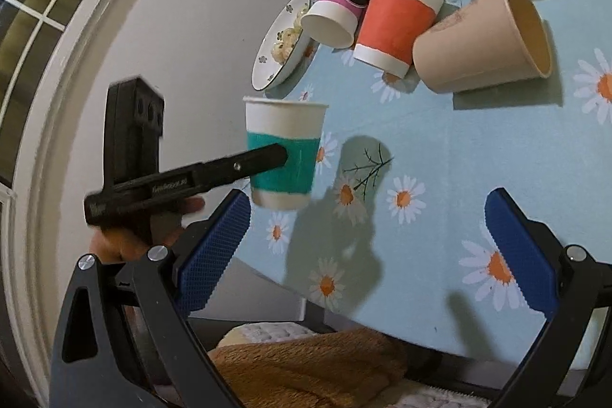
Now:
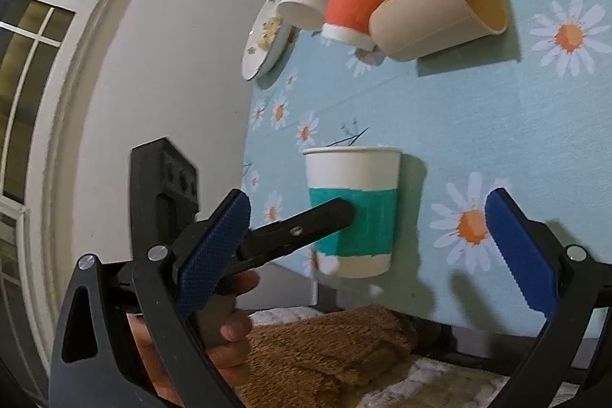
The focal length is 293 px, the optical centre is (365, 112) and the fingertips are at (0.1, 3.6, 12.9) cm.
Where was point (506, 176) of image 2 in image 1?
[541, 217]
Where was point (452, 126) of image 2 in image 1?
[487, 165]
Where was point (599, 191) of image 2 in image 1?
out of view
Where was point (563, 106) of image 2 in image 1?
[600, 153]
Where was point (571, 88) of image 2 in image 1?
[609, 137]
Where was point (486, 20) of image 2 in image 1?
[538, 64]
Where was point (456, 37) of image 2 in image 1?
[503, 77]
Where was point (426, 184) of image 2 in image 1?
[455, 221]
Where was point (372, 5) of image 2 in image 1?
[411, 31]
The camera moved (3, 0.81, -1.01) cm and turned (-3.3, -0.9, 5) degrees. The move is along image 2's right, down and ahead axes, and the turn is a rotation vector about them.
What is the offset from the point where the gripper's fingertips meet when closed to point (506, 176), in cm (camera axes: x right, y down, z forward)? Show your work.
Match in image 1: (541, 217)
Lens distortion: too large to triangulate
Depth ≈ 15.9 cm
Right of the camera ≈ 8.5 cm
Down from the camera ≈ 3.9 cm
From the fingertips = (right, down, depth) - fingertips = (8.5, 3.9, 15.9) - (0.1, 3.6, 12.9) = (8.4, 0.3, 3.0) cm
Is that point where the fingertips would close? no
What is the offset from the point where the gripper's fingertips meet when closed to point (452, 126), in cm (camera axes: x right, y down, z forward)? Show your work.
Match in image 1: (487, 165)
Lens distortion: too large to triangulate
Depth ≈ 20.1 cm
Right of the camera = (x - centre x) · depth / focal length = (452 - 365) · 20.1 / 293 = 6.0 cm
Down from the camera = (y - centre y) · depth / focal length = (126 - 112) · 20.1 / 293 = 1.0 cm
From the fingertips = (right, down, depth) - fingertips = (6.0, 1.0, 20.1) - (0.1, 3.6, 12.9) = (5.9, -2.6, 7.2) cm
Is that point where the fingertips would close? no
